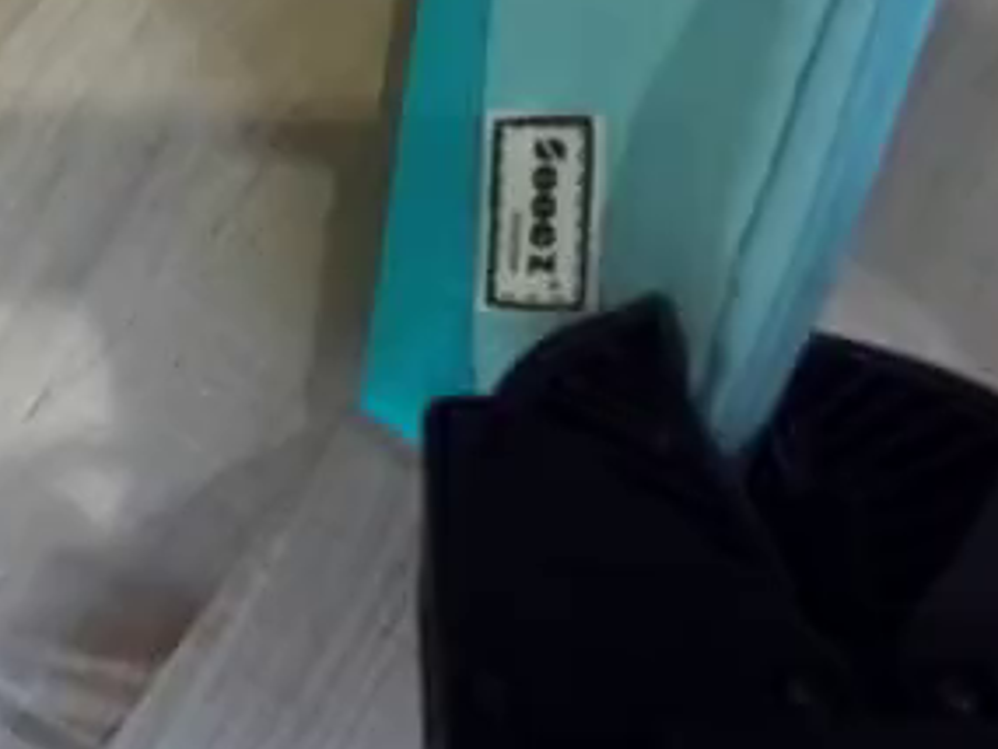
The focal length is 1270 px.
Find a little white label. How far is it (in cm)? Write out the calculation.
Location: (541, 211)
Edges: (537, 309), (545, 117)
Span in the image = √((545 - 537)² + (309 - 117)²) = 192 px
Real span ≈ 3.1 cm
Depth = focal length × real span / span in the image = 1270 × 3.1 / 192 = 20.5 cm
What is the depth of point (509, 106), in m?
0.210
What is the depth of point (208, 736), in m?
0.237
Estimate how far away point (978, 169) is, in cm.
29.5
